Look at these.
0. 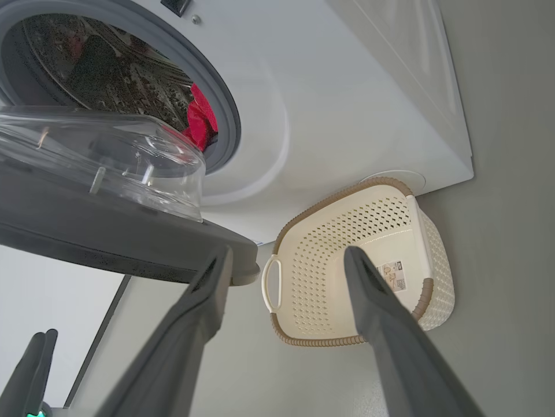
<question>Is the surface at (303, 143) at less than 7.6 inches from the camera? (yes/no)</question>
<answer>No</answer>
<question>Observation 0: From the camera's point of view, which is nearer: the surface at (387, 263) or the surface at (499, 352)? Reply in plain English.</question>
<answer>Comparing how far the surface at (387, 263) and the surface at (499, 352) are from the camera, the nearer is the surface at (499, 352).</answer>
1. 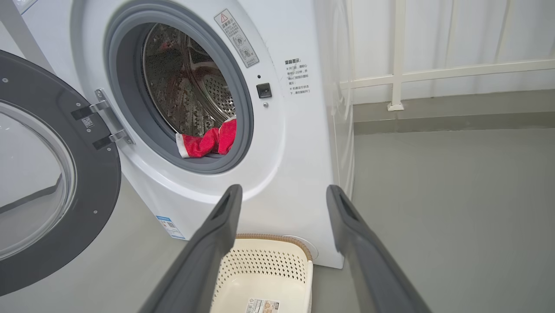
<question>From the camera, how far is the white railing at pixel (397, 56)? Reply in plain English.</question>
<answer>Relative to the camera, the white railing at pixel (397, 56) sits at a depth of 37.2 inches.</answer>
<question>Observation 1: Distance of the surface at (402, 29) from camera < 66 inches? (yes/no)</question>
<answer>Yes</answer>
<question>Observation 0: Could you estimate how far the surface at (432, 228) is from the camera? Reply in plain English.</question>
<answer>In camera coordinates, the surface at (432, 228) has a depth of 15.3 inches.</answer>
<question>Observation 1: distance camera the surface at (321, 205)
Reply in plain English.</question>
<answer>Along the camera's viewing axis, the surface at (321, 205) is 16.6 inches out.</answer>
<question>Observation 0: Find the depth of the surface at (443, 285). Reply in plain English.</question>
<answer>The surface at (443, 285) is at a depth of 13.5 inches.</answer>
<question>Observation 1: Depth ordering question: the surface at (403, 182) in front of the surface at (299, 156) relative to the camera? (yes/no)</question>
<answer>No</answer>
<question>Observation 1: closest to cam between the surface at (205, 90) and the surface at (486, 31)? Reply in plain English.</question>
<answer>Of the surface at (205, 90) and the surface at (486, 31), the one in front from the camera's view is the surface at (205, 90).</answer>
